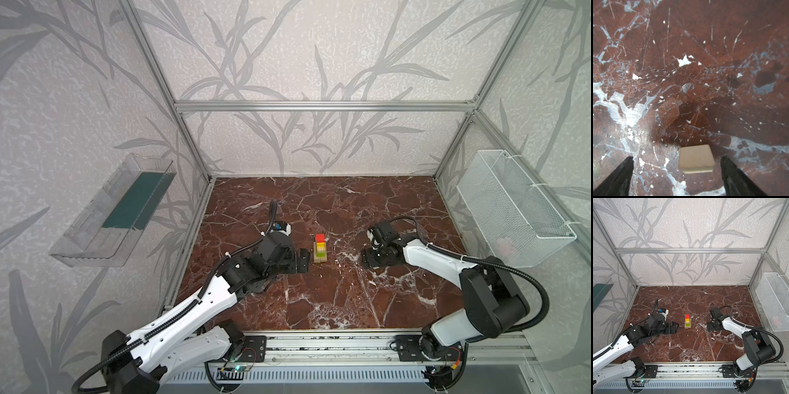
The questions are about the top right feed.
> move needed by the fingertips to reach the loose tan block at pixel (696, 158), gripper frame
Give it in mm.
19 millimeters right, then 1 millimeter up, then 2 millimeters forward.
